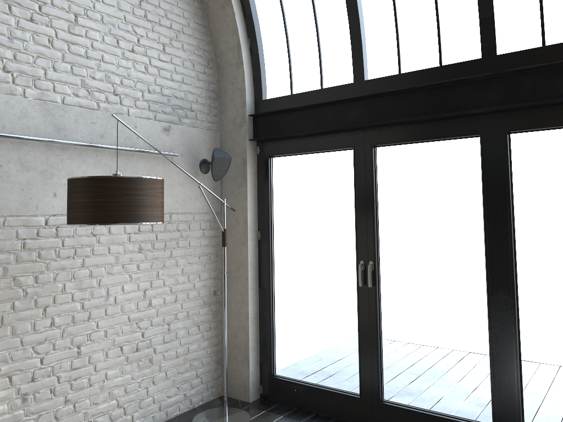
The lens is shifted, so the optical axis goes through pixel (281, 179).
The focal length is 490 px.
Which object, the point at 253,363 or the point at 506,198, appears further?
the point at 253,363

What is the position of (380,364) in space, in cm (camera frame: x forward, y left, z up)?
(382, -77, -145)

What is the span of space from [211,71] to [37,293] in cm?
251

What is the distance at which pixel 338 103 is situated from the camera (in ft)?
13.4

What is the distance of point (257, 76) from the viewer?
4642mm

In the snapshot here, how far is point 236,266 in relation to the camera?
456 cm

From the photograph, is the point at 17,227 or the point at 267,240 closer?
the point at 17,227

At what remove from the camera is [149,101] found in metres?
4.09

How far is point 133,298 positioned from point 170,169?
3.67 feet

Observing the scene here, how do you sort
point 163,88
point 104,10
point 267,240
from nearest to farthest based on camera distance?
point 104,10 → point 163,88 → point 267,240

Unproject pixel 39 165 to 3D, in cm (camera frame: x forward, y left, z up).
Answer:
(330, 165, 10)

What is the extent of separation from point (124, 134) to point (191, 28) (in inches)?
51.1

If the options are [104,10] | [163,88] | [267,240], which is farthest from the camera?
[267,240]

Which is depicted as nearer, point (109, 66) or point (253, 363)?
point (109, 66)

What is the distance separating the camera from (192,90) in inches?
177

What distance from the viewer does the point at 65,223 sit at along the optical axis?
11.3 feet

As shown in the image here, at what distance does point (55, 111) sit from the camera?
3417 millimetres

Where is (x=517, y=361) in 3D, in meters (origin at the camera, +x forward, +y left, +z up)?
(3.23, -1.57, -1.21)

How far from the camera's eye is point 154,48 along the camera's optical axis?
13.6ft

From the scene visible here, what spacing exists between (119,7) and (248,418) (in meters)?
3.51

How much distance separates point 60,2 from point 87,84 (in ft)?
1.96

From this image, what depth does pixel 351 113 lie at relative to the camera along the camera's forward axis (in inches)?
158

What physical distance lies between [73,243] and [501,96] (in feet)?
10.4
